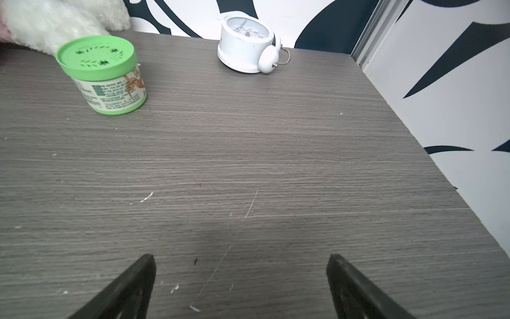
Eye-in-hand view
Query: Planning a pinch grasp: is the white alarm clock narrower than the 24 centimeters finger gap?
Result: yes
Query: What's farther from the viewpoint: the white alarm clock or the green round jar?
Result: The white alarm clock is further away.
